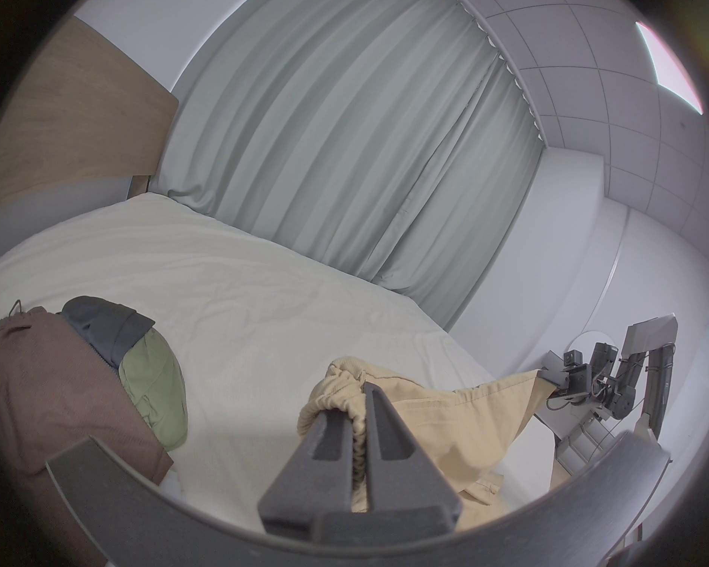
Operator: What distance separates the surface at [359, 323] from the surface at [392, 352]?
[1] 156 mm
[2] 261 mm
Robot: 1
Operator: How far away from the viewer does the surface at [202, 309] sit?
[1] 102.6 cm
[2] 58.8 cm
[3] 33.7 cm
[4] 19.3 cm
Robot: 3
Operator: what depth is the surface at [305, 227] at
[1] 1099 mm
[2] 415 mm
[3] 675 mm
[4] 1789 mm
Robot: 1
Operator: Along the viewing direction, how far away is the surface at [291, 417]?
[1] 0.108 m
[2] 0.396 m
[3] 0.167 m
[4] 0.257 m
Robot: 4
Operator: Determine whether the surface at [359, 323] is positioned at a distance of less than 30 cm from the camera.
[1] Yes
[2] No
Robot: 2
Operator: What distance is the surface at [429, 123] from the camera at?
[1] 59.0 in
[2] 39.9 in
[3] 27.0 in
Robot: 2
